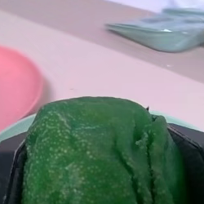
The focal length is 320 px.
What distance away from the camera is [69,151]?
0.066 meters

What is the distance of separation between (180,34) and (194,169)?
40.8cm

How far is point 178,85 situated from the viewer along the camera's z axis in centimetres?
37.0

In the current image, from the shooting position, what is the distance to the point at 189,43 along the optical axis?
46.4 centimetres

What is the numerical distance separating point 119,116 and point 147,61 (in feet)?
1.148

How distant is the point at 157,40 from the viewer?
44.7 centimetres

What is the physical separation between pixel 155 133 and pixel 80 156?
0.020 meters

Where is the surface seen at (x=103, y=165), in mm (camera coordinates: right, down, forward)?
(0, 13, 64)

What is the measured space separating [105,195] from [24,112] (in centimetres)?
23.0

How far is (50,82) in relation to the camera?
353 millimetres

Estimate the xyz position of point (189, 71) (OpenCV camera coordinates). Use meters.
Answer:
(0.104, -0.036, 0.403)

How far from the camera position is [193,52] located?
0.451 m

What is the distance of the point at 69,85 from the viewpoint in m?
0.351

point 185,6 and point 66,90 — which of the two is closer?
point 66,90

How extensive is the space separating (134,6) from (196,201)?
559 millimetres

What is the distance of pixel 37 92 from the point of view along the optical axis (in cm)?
30.1

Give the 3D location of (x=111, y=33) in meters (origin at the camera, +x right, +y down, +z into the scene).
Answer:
(0.013, -0.100, 0.487)

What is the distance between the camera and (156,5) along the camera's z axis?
569 mm
